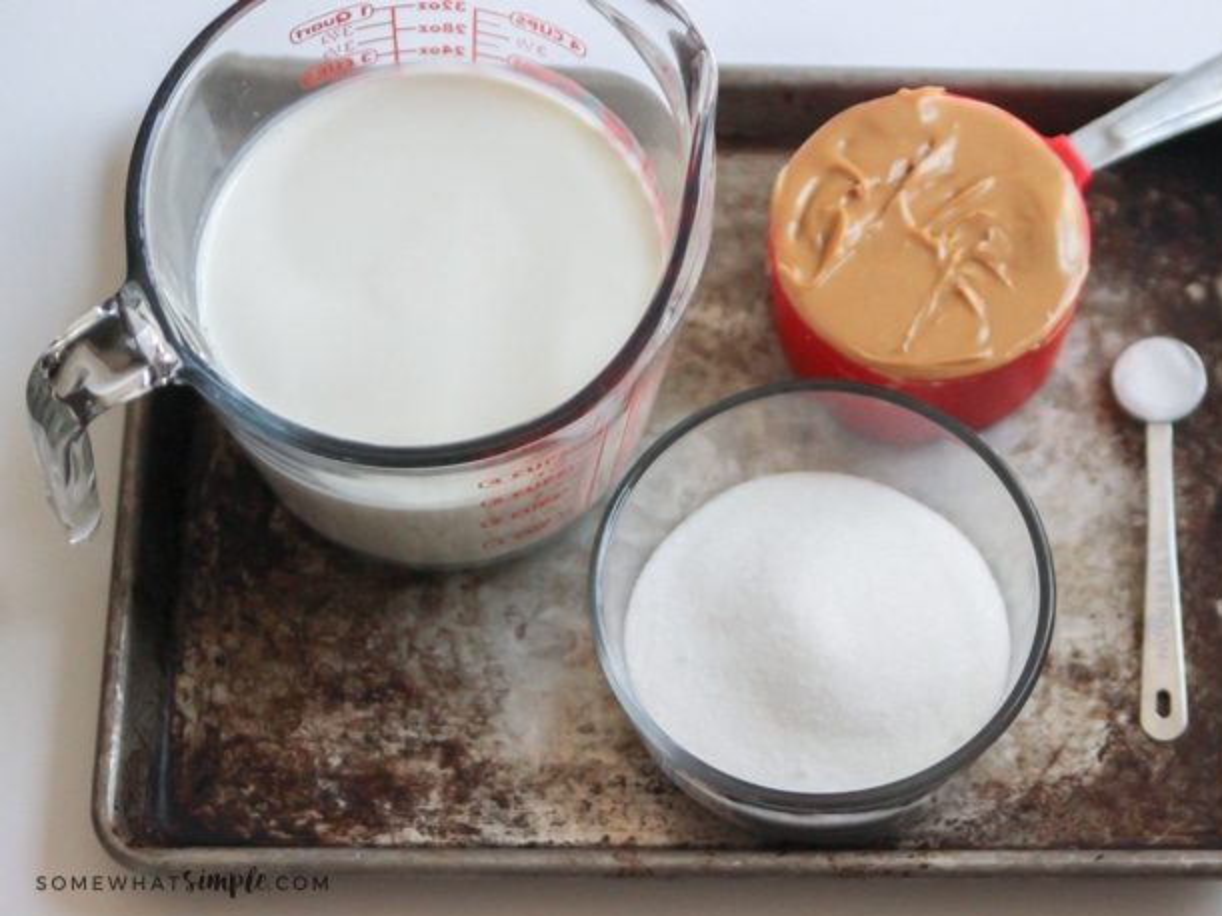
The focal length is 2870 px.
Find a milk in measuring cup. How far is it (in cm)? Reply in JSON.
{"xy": [433, 301], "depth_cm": 69.5}
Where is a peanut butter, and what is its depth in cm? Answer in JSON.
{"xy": [929, 237], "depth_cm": 73.4}
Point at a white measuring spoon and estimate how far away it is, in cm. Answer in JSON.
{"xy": [1161, 403], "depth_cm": 75.6}
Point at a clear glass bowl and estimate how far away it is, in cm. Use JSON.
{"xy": [847, 451], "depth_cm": 74.9}
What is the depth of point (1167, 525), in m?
0.74
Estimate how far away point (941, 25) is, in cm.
81.9
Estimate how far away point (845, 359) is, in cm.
73.4
